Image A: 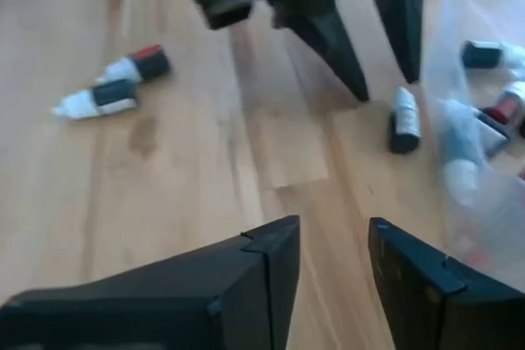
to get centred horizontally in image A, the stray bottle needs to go right.
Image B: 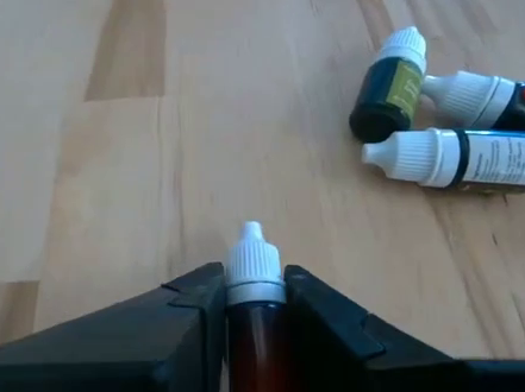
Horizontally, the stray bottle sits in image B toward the right.
